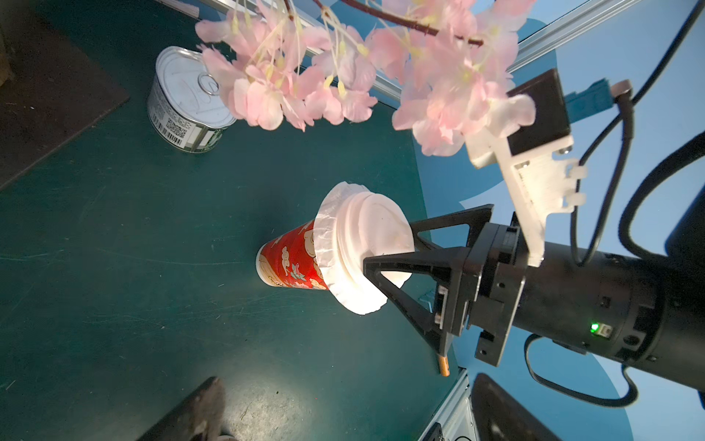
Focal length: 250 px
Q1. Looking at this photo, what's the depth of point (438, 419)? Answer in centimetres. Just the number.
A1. 58.8

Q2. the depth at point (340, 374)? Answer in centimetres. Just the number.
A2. 39.9

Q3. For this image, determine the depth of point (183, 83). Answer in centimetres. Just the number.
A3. 23.5

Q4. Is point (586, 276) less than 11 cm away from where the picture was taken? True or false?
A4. false

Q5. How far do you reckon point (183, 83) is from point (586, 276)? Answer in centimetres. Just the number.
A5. 34.8

